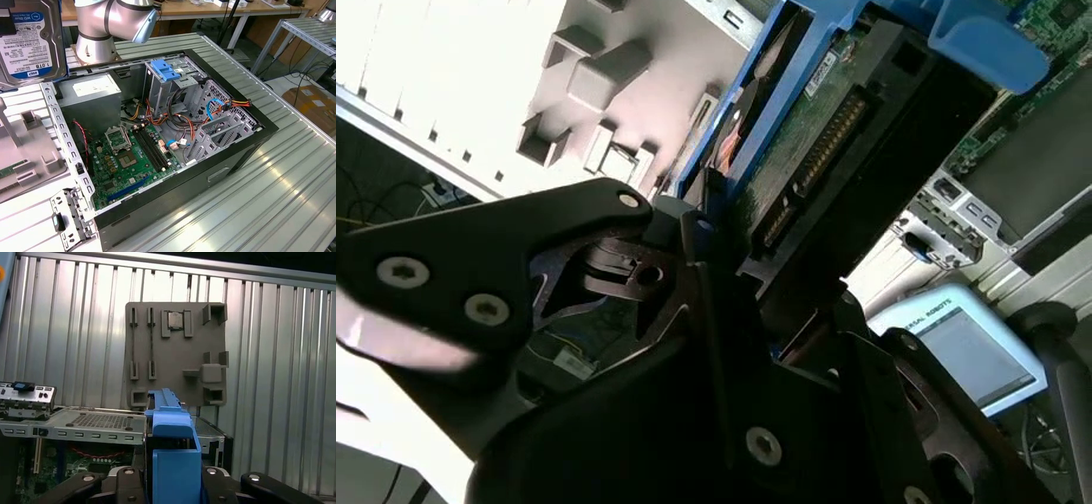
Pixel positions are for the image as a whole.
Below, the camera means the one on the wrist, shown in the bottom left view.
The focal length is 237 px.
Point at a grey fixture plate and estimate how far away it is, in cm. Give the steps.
Position in the image: (176, 355)
Edges: (124, 355), (228, 353)
Size in pixels = √((228 − 124)² + (355 − 353)²) = 104 px
True size ≈ 20.6 cm
Distance from the camera = focal length × true size / size in pixels = 237 × 20.6 / 104 = 46.9 cm
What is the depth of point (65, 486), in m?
0.096
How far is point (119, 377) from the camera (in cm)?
48.9
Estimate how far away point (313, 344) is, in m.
0.520
